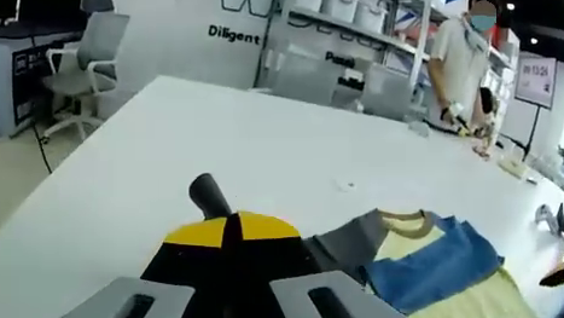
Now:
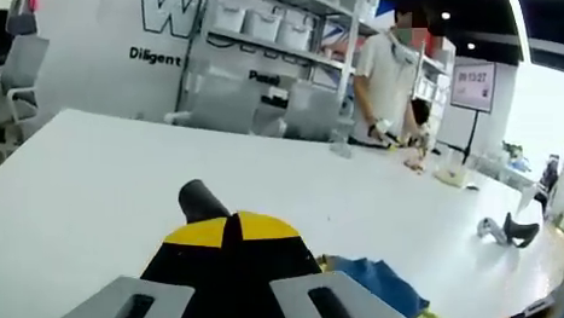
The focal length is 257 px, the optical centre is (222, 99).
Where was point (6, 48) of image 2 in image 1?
[81, 26]
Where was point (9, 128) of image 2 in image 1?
[85, 101]
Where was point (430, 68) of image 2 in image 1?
[496, 60]
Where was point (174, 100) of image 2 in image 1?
[253, 78]
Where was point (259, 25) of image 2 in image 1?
[337, 6]
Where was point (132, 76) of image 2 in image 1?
[211, 54]
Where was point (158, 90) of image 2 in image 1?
[237, 67]
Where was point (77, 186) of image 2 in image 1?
[196, 139]
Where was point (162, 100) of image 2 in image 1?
[241, 77]
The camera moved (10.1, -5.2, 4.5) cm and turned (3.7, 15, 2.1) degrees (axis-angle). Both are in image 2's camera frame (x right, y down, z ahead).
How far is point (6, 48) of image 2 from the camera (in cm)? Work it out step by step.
Match in image 1: (81, 26)
Lens distortion: too large to triangulate
Depth by eye ≈ 169.8 cm
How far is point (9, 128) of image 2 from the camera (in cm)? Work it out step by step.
Match in image 1: (85, 101)
Lens distortion: too large to triangulate
Depth by eye ≈ 157.1 cm
